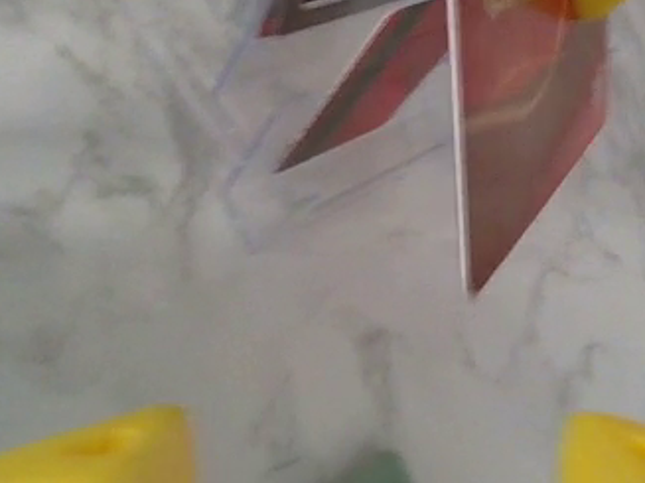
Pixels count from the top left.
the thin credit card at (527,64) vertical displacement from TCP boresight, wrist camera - 40 millimetres up
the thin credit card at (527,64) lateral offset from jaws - 19 millimetres to the right
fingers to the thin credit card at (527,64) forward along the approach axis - 26 millimetres
